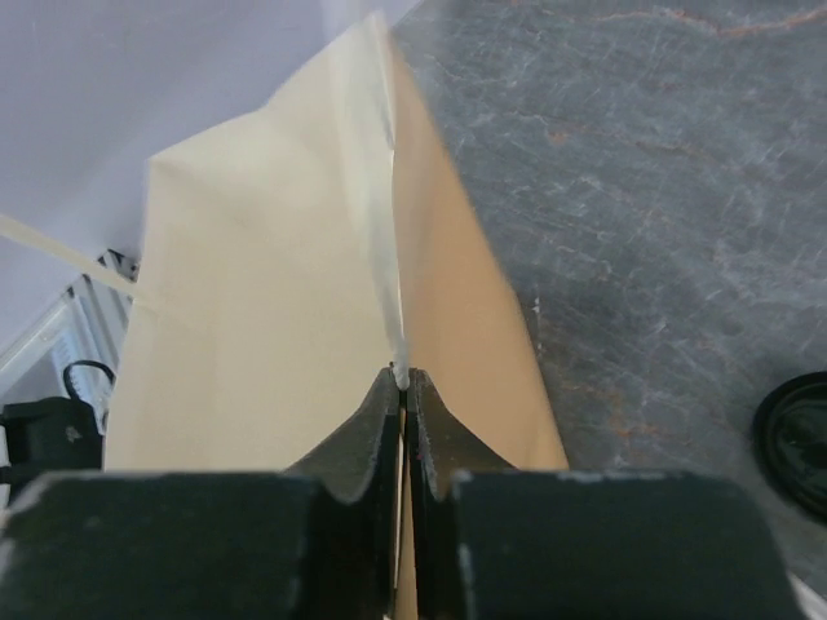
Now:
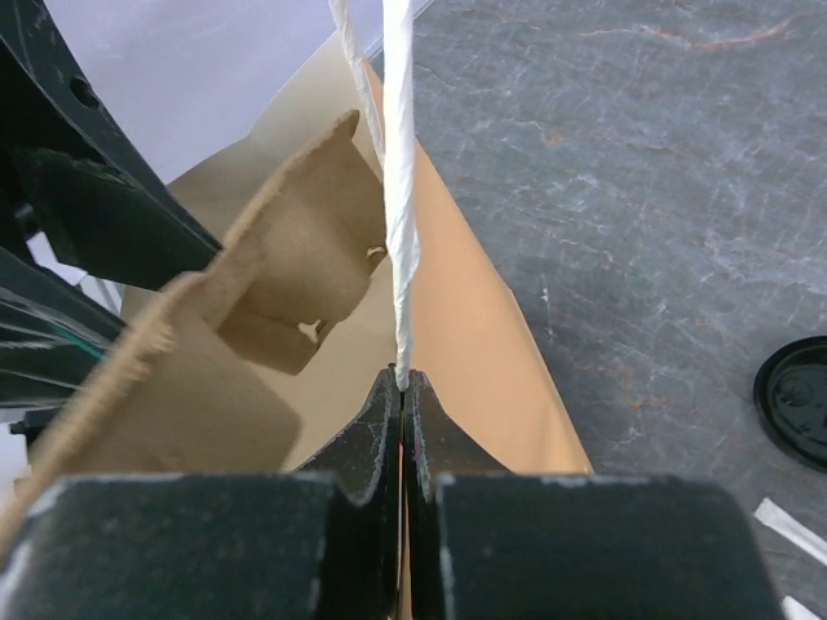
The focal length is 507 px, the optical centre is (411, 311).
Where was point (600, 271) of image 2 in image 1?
[596, 283]
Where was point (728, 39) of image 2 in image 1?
[759, 24]
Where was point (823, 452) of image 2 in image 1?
out of view
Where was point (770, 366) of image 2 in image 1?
[776, 398]
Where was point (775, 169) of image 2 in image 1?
[801, 175]
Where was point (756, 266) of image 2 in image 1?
[770, 285]
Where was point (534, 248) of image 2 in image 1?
[529, 254]
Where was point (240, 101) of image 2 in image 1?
[243, 89]
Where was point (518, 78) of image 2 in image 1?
[525, 67]
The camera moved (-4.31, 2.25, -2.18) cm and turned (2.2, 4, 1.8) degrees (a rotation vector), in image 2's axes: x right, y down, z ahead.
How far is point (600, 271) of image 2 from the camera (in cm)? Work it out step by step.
Match in image 1: (596, 283)
Lens distortion: small
Without the rotation = (596, 283) rotated by (-2.2, -4, -1.8) degrees = (556, 298)
Shift in x = 556 - 600 = -44 px
Pixels from centre = 556 - 411 = 145 px
Depth = (focal length * move right - pixels from centre * move ahead) / shift = (507 * (-4.31) - 145 * (-2.18)) / (-44) = (-2185.17 - (-316.1)) / (-44) = -1869.07 / (-44) = 42.5 cm
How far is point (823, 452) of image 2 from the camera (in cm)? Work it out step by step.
Match in image 1: out of view, so can't triangulate
Estimated depth ~ 31.9 cm
